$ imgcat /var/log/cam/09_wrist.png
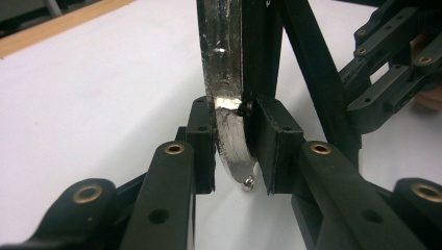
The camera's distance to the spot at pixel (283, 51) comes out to 11.5 inches.
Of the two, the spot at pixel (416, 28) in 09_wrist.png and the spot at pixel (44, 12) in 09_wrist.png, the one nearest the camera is the spot at pixel (416, 28) in 09_wrist.png.
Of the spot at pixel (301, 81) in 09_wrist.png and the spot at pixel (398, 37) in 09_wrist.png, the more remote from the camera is the spot at pixel (301, 81) in 09_wrist.png.
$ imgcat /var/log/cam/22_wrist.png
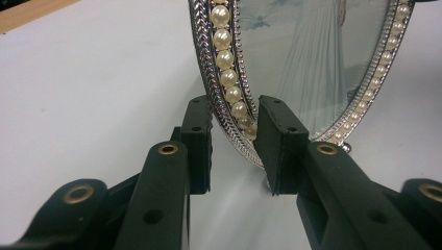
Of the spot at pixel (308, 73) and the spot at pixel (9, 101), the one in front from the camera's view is the spot at pixel (308, 73).
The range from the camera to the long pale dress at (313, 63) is 4.5 inches.
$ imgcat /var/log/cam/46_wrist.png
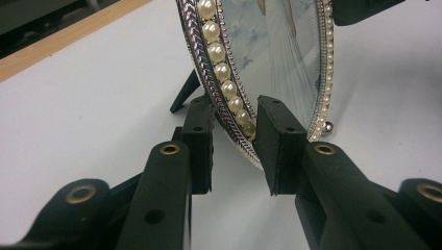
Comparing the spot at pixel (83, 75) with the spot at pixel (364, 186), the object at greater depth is the spot at pixel (83, 75).
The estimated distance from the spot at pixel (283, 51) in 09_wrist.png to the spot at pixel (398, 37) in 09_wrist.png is 5.9 inches.
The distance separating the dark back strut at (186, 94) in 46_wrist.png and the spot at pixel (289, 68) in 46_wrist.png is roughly 3.6 inches.
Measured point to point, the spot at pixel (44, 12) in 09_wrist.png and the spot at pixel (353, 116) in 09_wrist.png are 72.1 inches apart.
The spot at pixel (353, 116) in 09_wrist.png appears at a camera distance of 5.4 inches.
